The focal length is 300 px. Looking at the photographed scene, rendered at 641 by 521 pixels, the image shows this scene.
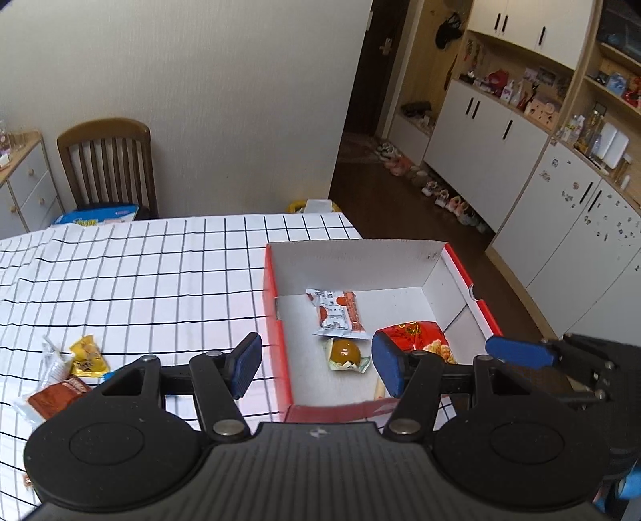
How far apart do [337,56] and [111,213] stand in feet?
3.401

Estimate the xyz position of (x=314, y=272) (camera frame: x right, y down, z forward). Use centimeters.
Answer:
(-0.4, 0.8, 42.1)

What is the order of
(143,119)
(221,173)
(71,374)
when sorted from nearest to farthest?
(71,374), (143,119), (221,173)

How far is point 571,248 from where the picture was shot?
1211mm

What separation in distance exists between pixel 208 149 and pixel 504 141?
1.749m

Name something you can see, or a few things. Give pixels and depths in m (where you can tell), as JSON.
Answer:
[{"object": "white-and-orange packet", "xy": [339, 315], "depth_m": 0.395}, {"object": "clear-wrapped brown bun", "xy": [345, 353]}, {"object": "red snack bag", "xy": [417, 335], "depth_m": 0.364}, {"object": "yellow packet", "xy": [88, 357], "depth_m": 0.282}, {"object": "red-and-white cardboard box", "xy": [277, 321], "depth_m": 0.294}, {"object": "wooden chair", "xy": [110, 164], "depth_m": 0.914}]

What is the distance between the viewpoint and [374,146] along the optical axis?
2751mm

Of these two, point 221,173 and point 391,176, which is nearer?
point 221,173

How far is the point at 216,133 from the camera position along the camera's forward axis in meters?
1.026

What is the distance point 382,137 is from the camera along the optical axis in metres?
2.813

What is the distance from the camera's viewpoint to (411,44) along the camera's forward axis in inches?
82.23

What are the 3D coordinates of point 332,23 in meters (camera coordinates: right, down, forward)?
(0.054, -0.881, 0.819)

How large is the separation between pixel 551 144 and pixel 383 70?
1831 millimetres

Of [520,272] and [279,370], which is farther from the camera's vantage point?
[520,272]

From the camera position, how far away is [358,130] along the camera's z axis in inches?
112.40

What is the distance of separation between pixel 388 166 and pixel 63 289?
254.9 cm

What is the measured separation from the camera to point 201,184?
1162 mm

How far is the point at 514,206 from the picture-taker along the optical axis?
1577mm
